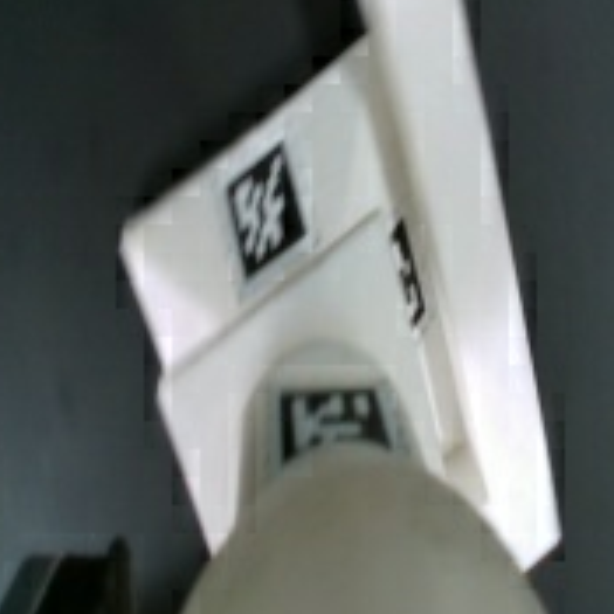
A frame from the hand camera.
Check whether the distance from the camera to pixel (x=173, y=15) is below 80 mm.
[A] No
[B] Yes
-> A
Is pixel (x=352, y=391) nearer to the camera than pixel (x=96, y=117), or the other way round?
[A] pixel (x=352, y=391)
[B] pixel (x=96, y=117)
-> A
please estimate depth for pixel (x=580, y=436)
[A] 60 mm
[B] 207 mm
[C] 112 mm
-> B
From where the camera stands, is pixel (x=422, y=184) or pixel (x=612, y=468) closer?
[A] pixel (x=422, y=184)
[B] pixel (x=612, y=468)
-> A
